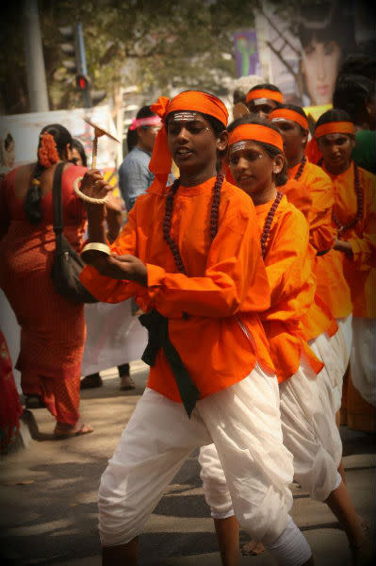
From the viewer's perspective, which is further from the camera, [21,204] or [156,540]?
[21,204]

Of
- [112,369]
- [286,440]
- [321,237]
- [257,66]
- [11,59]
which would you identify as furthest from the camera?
[257,66]

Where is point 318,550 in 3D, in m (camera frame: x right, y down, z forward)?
(0.64, 1.30, 7.22)

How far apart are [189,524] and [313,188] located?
2077 mm

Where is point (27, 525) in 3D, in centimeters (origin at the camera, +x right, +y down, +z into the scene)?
(-87, 132, 809)

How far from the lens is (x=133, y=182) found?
13293 millimetres

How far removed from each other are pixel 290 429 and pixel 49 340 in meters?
4.77

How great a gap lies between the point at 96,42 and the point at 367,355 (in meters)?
34.1

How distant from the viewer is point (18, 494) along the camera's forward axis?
29.8ft

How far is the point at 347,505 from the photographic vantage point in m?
7.01

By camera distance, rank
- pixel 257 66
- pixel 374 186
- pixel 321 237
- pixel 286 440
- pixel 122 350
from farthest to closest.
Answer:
1. pixel 257 66
2. pixel 122 350
3. pixel 374 186
4. pixel 321 237
5. pixel 286 440

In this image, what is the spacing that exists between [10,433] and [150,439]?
5001 mm

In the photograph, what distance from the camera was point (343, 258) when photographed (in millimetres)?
10120

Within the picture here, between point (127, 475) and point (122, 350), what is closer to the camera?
point (127, 475)

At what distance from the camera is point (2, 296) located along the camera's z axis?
42.2 ft

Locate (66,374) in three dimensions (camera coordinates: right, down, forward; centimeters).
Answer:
(-93, 69, 1133)

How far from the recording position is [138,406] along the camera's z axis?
19.5 feet

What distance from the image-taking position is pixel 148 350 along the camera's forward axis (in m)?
5.87

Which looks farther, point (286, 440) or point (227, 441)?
point (286, 440)

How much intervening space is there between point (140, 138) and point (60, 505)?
536 centimetres

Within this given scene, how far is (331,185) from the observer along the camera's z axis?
28.6 ft

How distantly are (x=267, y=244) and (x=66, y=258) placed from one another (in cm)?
446

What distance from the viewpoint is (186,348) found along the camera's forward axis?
5.71 m
